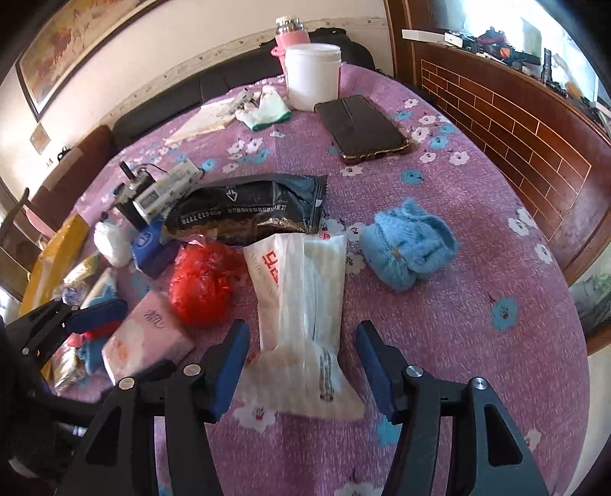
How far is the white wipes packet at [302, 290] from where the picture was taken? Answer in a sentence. It's about 113 millimeters away.
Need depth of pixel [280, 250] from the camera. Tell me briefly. Roughly 131 millimeters.
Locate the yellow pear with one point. This image doesn't seem to have a yellow pear in it.
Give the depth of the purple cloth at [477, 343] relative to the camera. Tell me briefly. 103 millimeters or so.
